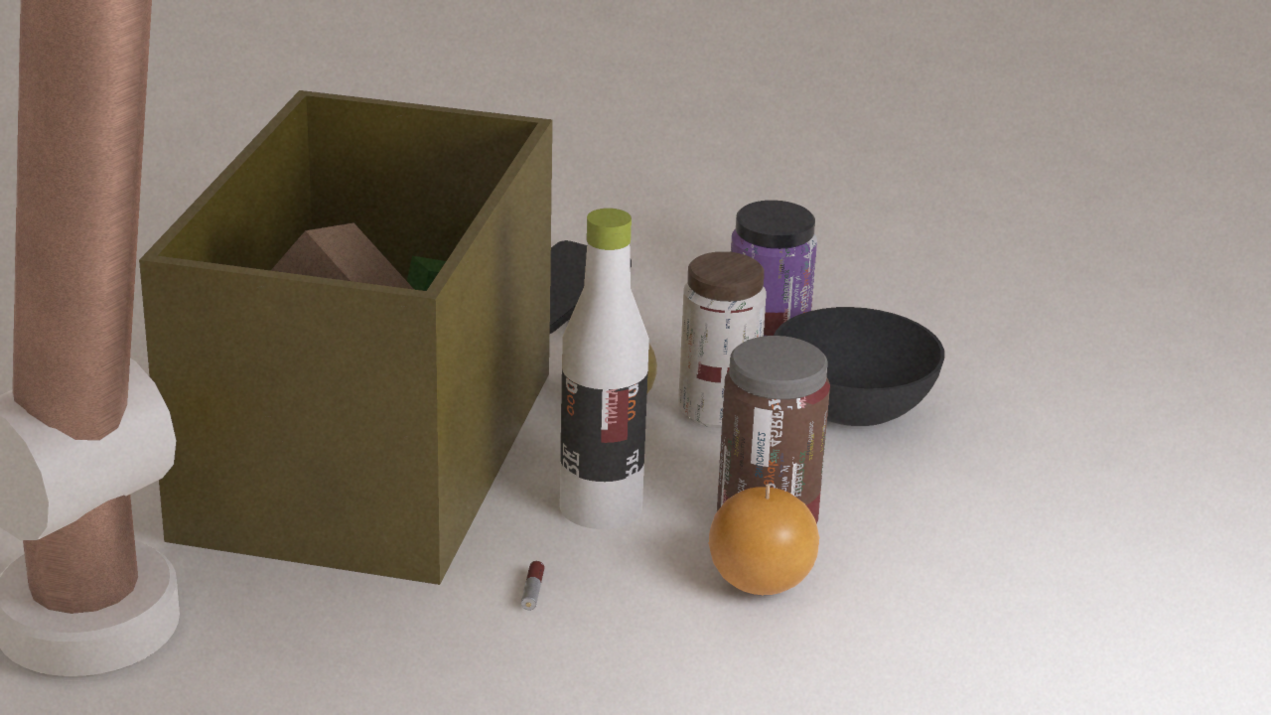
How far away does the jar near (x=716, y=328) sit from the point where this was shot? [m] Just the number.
1.63
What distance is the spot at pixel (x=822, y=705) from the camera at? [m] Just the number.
1.38
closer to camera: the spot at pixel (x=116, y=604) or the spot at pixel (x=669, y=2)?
spot at pixel (x=116, y=604)
